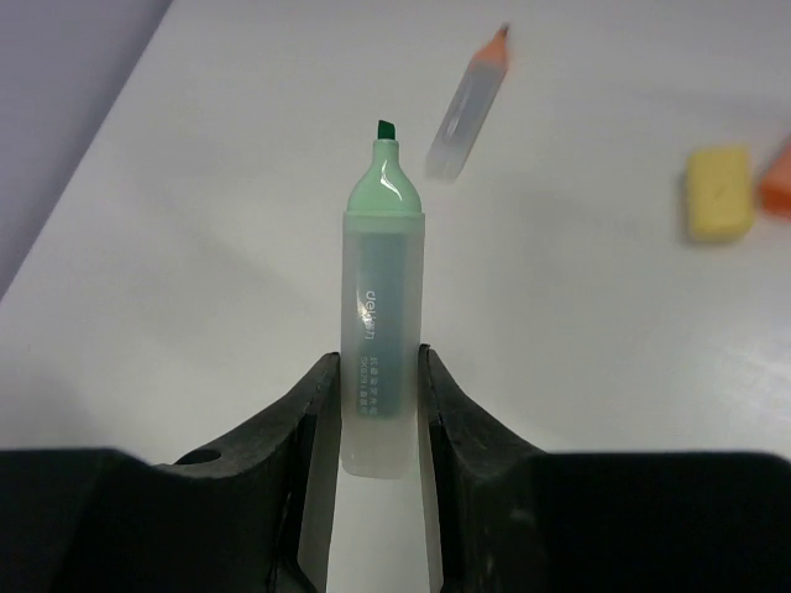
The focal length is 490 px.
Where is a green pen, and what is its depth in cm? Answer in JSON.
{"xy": [383, 219], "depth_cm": 13.3}
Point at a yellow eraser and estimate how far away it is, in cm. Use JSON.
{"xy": [721, 206], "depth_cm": 20.7}
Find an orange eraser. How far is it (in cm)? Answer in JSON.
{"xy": [773, 200], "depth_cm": 20.3}
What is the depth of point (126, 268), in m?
0.43
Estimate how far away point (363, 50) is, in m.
0.37
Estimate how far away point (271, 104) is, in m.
0.40
